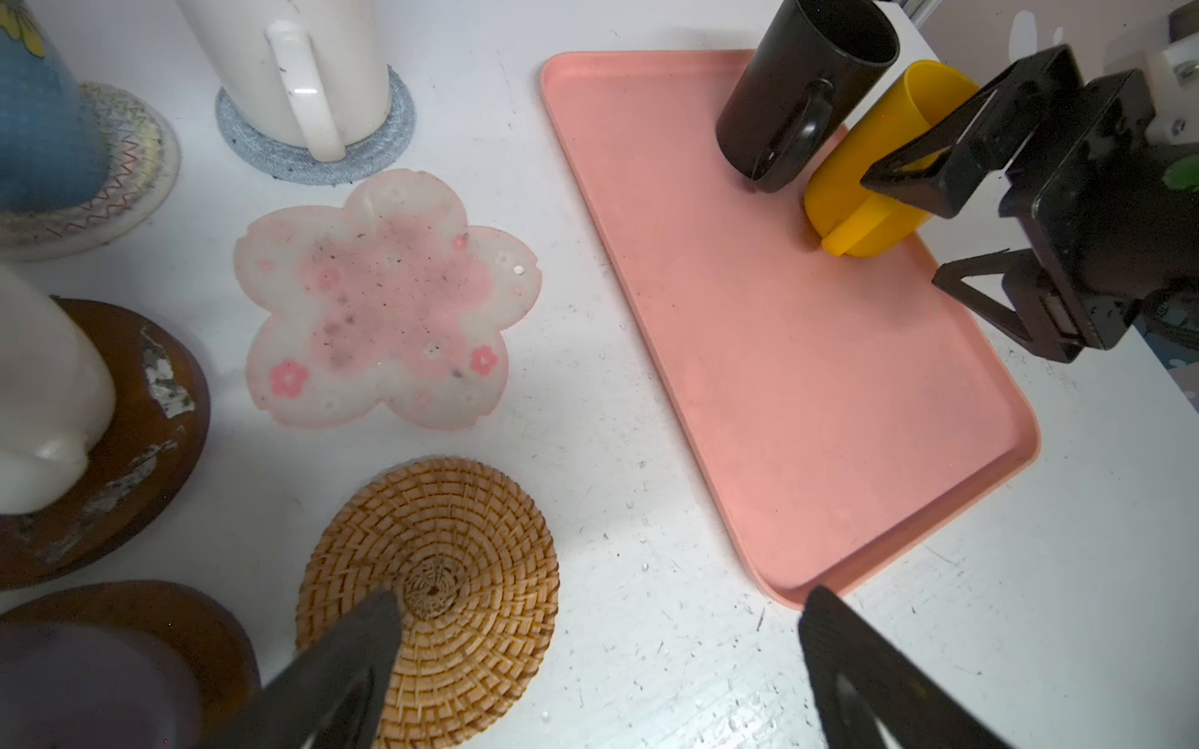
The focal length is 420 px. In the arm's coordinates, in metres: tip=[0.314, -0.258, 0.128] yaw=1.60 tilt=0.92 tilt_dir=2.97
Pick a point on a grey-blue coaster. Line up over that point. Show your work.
Grey-blue coaster: at (390, 141)
Spot straight below the gripper: (531, 589)
Offset right in the image ≈ -0.101 m
Offset up in the image ≈ 0.235 m
Image right, in the arm's axes = (cos(yaw), sin(yaw)) = (cos(1.60), sin(1.60)) = (-0.029, 1.000)
Image up, in the arm's axes = (-sin(yaw), cos(yaw)) = (-1.000, -0.029)
Move = offset right × image right + offset up × image up = -0.101 × (-0.029, 1.000) + 0.235 × (-1.000, -0.029) = (-0.232, -0.108) m
New position = tip + move = (0.314, -0.258) + (-0.232, -0.108) = (0.082, -0.366) m
Length of the move = √((-0.232)² + (-0.108)²) = 0.256 m
Already lined up (within 0.02 m)? 0.256 ≥ 0.02, so no
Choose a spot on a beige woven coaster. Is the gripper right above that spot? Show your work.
Beige woven coaster: at (130, 161)
Spot straight below the gripper: (531, 589)
Offset right in the image ≈ -0.218 m
Offset up in the image ≈ 0.189 m
Image right, in the arm's axes = (cos(yaw), sin(yaw)) = (cos(1.60), sin(1.60)) = (-0.029, 1.000)
Image up, in the arm's axes = (-sin(yaw), cos(yaw)) = (-1.000, -0.029)
Move = offset right × image right + offset up × image up = -0.218 × (-0.029, 1.000) + 0.189 × (-1.000, -0.029) = (-0.183, -0.223) m
New position = tip + move = (0.314, -0.258) + (-0.183, -0.223) = (0.131, -0.481) m
Length of the move = √((-0.183)² + (-0.223)²) = 0.288 m
Lined up (within 0.02 m)? 0.288 ≥ 0.02, so no
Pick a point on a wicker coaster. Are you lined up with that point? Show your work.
Wicker coaster: at (468, 519)
Spot straight below the gripper: (531, 589)
Offset right in the image ≈ -0.031 m
Offset up in the image ≈ 0.028 m
Image right, in the arm's axes = (cos(yaw), sin(yaw)) = (cos(1.60), sin(1.60)) = (-0.029, 1.000)
Image up, in the arm's axes = (-sin(yaw), cos(yaw)) = (-1.000, -0.029)
Move = offset right × image right + offset up × image up = -0.031 × (-0.029, 1.000) + 0.028 × (-1.000, -0.029) = (-0.027, -0.032) m
New position = tip + move = (0.314, -0.258) + (-0.027, -0.032) = (0.287, -0.290) m
Length of the move = √((-0.027)² + (-0.032)²) = 0.042 m
Lined up (within 0.02 m)? 0.042 ≥ 0.02, so no
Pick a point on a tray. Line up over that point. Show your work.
Tray: at (810, 389)
Spot straight below the gripper: (531, 589)
Offset right in the image ≈ 0.177 m
Offset up in the image ≈ 0.107 m
Image right, in the arm's axes = (cos(yaw), sin(yaw)) = (cos(1.60), sin(1.60)) = (-0.029, 1.000)
Image up, in the arm's axes = (-sin(yaw), cos(yaw)) = (-1.000, -0.029)
Move = offset right × image right + offset up × image up = 0.177 × (-0.029, 1.000) + 0.107 × (-1.000, -0.029) = (-0.112, 0.174) m
New position = tip + move = (0.314, -0.258) + (-0.112, 0.174) = (0.202, -0.084) m
Length of the move = √((-0.112)² + 0.174²) = 0.207 m
Already lined up (within 0.02 m)? 0.207 ≥ 0.02, so no
